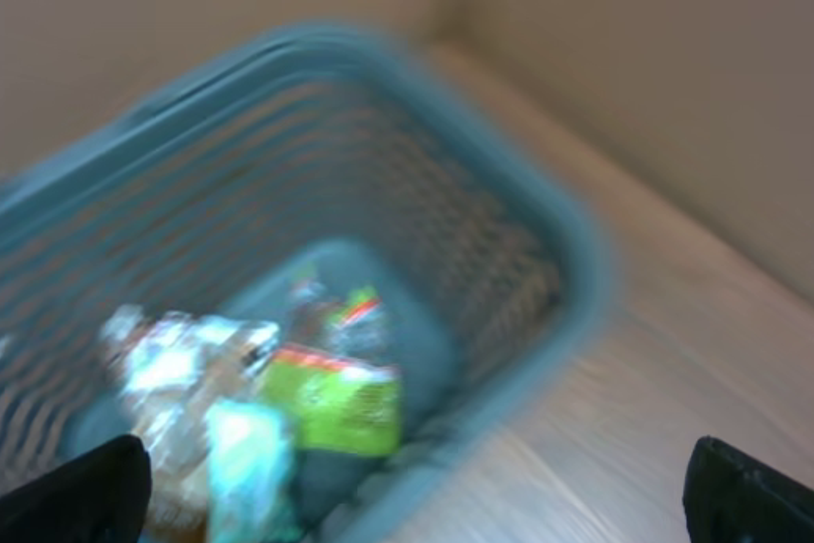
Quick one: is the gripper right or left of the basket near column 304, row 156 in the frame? right
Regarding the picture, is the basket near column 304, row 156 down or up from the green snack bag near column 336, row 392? up
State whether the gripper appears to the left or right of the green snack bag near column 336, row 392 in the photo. right
